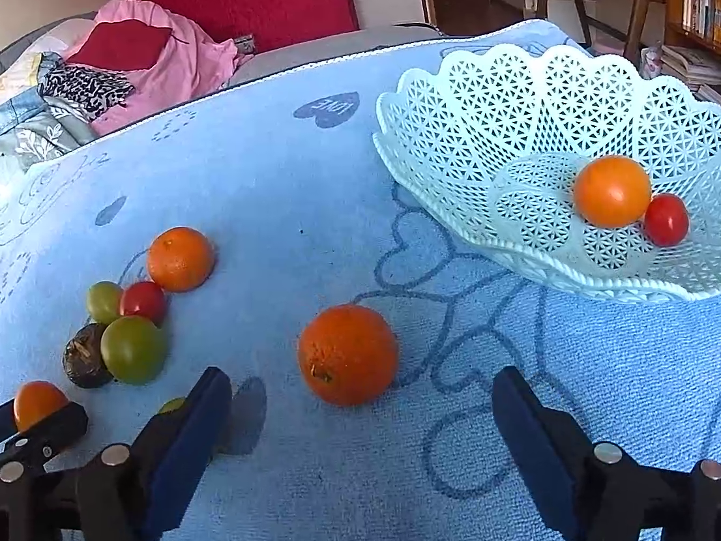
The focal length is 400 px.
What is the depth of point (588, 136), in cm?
22.2
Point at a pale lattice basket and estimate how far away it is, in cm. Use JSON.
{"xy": [491, 139], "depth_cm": 23.0}
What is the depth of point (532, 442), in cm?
8.1
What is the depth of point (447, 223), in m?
0.127
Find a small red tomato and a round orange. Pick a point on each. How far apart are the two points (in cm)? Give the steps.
Small red tomato: at (664, 216), depth ~ 15.0 cm
Round orange: at (346, 351), depth ~ 13.6 cm
Gap across the image ~ 16.0 cm
Depth gap = 15.0 - 13.6 = 1.4 cm
Distance = sqrt(gap across the image**2 + depth gap**2) = sqrt(16.0**2 + 1.4**2) = 16.1 cm
